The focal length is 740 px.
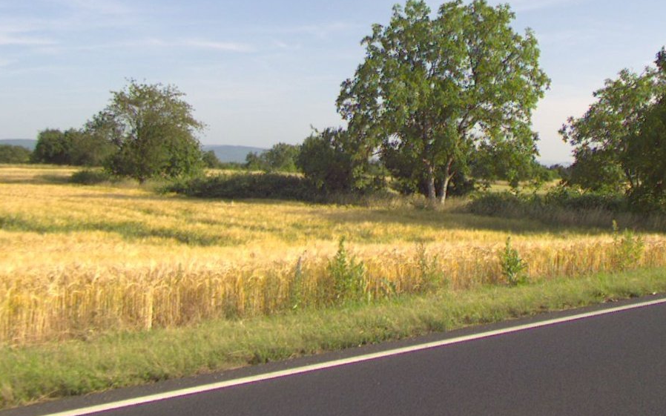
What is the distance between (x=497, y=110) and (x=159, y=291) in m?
29.5

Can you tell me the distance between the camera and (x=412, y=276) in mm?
12322

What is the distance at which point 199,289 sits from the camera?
10.1 metres

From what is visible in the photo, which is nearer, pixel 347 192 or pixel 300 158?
pixel 347 192

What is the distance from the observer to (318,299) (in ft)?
35.8

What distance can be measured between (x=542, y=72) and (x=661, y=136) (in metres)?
13.2

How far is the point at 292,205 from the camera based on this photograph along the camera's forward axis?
34.7m

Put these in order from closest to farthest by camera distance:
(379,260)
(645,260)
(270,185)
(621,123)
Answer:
(379,260)
(645,260)
(621,123)
(270,185)

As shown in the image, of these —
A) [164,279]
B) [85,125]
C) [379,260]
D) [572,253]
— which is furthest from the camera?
[85,125]

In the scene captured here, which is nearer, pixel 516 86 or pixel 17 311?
pixel 17 311

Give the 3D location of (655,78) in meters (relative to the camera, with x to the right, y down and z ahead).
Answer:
(18.20, -7.01, 41.07)

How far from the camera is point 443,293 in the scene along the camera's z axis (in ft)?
34.3

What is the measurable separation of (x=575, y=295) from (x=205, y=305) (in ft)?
16.2

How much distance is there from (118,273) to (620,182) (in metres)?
33.7

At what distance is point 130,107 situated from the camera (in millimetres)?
60153

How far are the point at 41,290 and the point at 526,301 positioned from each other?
5.91 metres

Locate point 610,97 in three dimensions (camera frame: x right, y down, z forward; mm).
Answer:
(15094, -5780, 39618)

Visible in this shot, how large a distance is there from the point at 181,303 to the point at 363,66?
29026 millimetres

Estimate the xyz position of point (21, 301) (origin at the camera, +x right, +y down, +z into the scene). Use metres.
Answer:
(-3.66, 1.06, 8.74)

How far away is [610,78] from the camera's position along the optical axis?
4103 centimetres

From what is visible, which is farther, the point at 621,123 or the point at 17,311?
the point at 621,123

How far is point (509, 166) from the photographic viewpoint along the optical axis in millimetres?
37573

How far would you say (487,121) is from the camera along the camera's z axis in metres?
37.8
